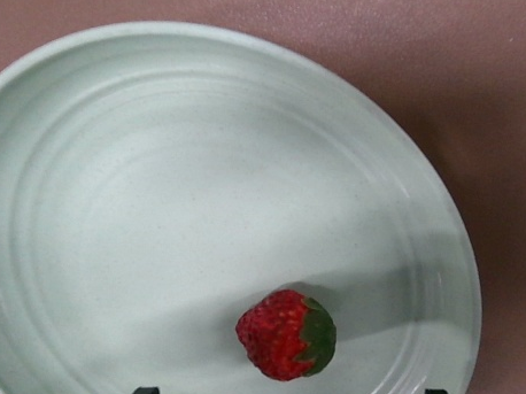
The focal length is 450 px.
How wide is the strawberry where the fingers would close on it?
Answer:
About 32 millimeters
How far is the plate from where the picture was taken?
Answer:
About 163 millimeters
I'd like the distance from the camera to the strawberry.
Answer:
About 153 millimeters
